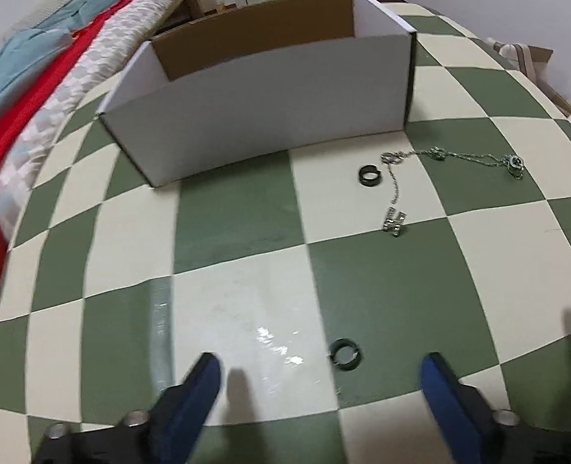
From the camera, how far is the point at (447, 28), in mm? Return JSON.
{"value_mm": 270}
What is the direct line distance between the point at (350, 47) and the point at (447, 28), in mm? Return JSON.
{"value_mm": 264}
How far is the point at (346, 160) from me, looking through this camera, in mm? Return JSON.
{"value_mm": 173}
Nearer to camera: the point at (517, 147), or the point at (366, 335)? Return JSON.
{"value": "point at (366, 335)"}
Estimate how far from the lens the point at (350, 47) is. Answer in mm. Return JSON.
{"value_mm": 130}
Does the point at (237, 355) lie beyond 200 millimetres of the camera? Return JSON.
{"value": false}
Compute the depth of the point at (443, 286) in camera coordinates. Answer in mm. Return JSON.
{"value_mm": 123}
